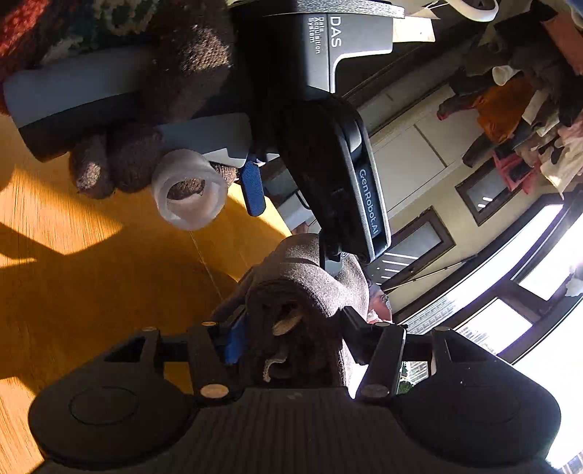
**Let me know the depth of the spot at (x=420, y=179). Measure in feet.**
7.7 feet.

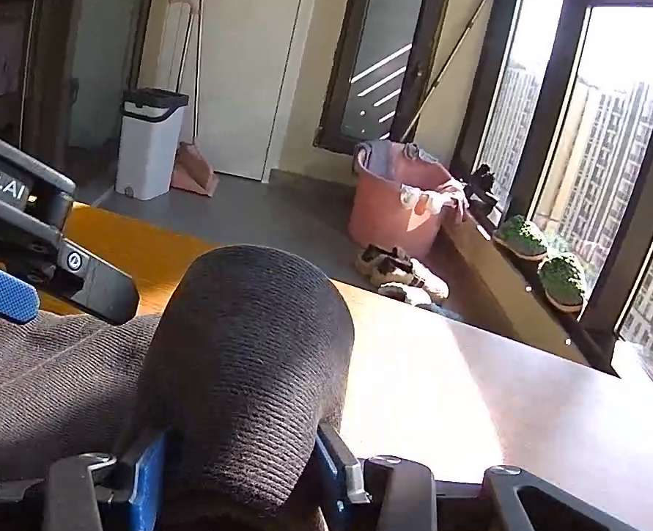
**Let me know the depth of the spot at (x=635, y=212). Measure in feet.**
4.0 feet.

